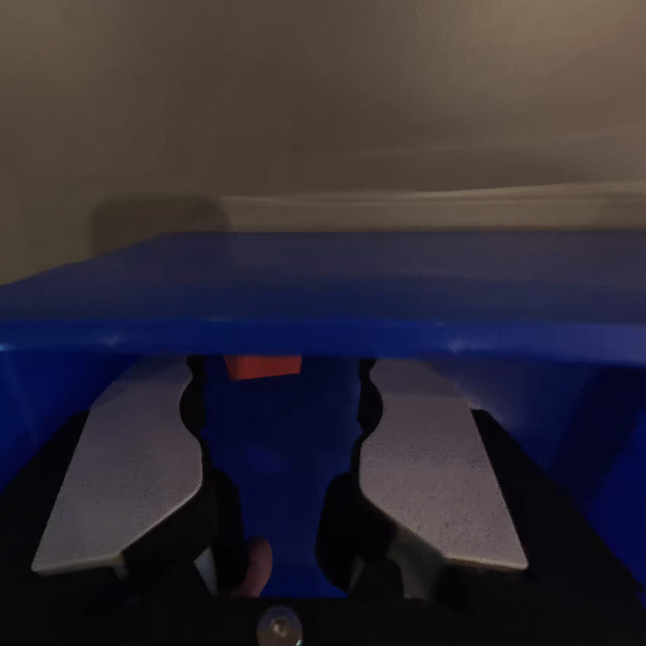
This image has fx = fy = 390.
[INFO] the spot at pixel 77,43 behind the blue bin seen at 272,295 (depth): 6.3 centimetres
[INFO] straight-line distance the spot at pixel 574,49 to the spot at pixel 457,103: 3.0 centimetres
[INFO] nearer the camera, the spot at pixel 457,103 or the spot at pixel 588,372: the spot at pixel 457,103
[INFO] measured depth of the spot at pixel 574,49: 12.1 centimetres
